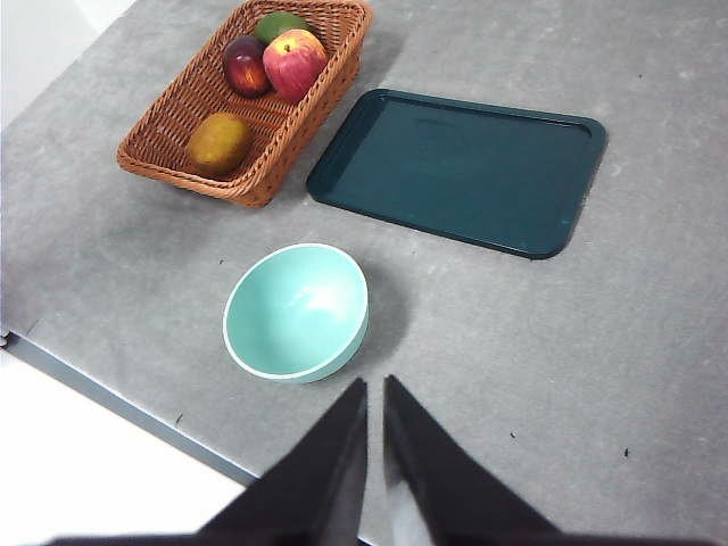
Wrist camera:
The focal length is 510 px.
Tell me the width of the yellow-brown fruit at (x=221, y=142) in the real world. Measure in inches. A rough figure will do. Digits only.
3

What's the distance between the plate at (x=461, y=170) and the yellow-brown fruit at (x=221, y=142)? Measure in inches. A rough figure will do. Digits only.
10

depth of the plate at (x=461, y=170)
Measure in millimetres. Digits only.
504

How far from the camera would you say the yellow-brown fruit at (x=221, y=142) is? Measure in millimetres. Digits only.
539

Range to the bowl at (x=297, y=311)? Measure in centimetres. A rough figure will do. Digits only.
46

